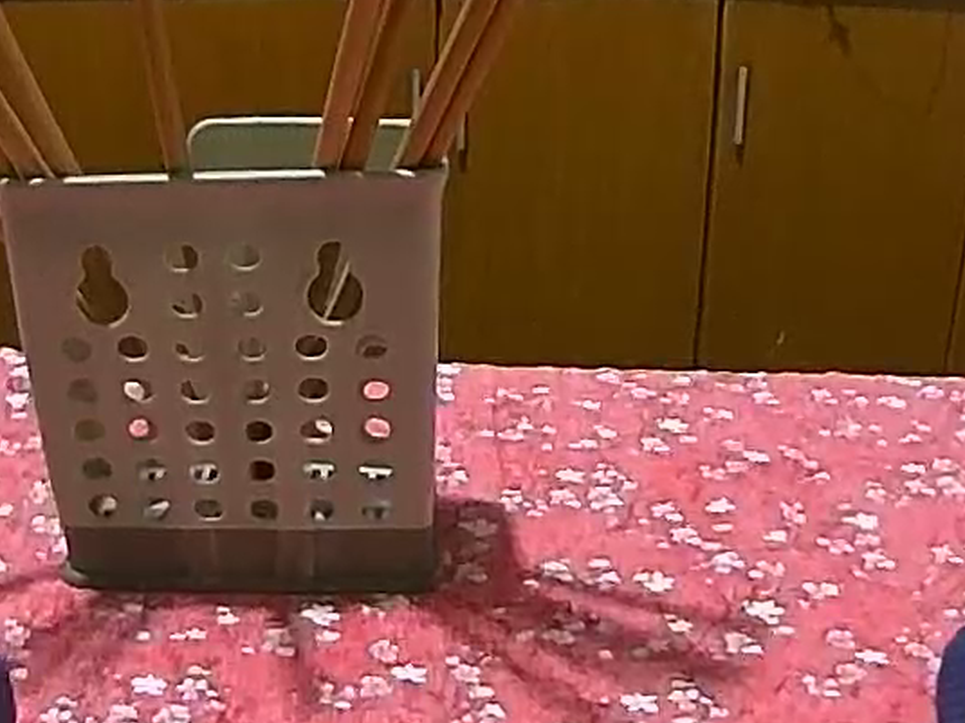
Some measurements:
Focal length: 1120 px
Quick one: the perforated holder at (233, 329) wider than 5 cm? Yep
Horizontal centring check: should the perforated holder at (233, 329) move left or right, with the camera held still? Right
